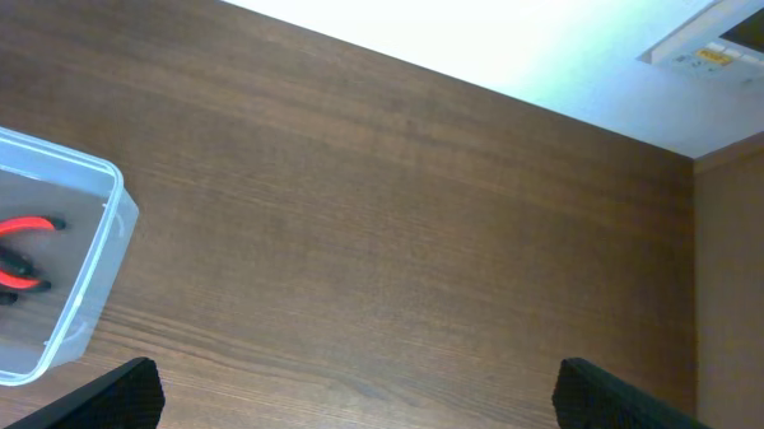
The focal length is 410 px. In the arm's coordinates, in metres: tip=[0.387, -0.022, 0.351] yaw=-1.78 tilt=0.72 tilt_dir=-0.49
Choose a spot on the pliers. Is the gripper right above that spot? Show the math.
Pliers: pixel (4, 266)
Where the gripper would land: (275, 345)
Offset right in the image ≈ -0.254 m
Offset up in the image ≈ 0.071 m
Image right, in the arm's axes = (cos(yaw), sin(yaw)) = (cos(-1.78), sin(-1.78)) = (-0.208, -0.978)
Image up, in the arm's axes = (-sin(yaw), cos(yaw)) = (0.978, -0.208)
Move = offset right · image right + offset up · image up = -0.254 · (-0.208, -0.978) + 0.071 · (0.978, -0.208) = (0.122, 0.234) m
Goal = tip + move = (0.387, -0.022) + (0.122, 0.234) = (0.509, 0.212) m
Length of the move = √(0.122² + 0.234²) = 0.264 m
Lined up (within 0.02 m)? 0.264 ≥ 0.02, so no
